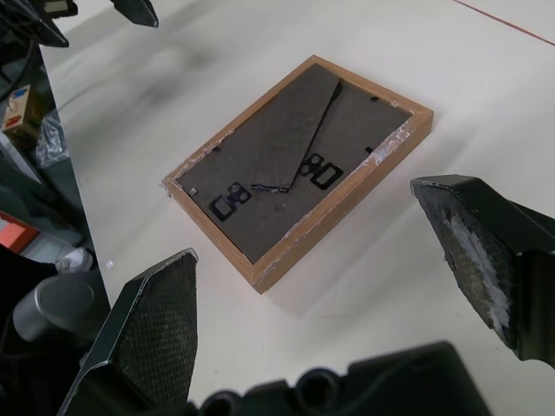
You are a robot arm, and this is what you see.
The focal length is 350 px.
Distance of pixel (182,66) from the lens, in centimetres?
34.9
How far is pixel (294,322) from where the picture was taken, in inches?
7.5
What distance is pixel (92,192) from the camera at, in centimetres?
30.1
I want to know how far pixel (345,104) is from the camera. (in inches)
9.2
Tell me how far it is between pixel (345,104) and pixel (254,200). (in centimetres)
9.0
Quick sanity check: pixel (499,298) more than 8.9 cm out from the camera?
no
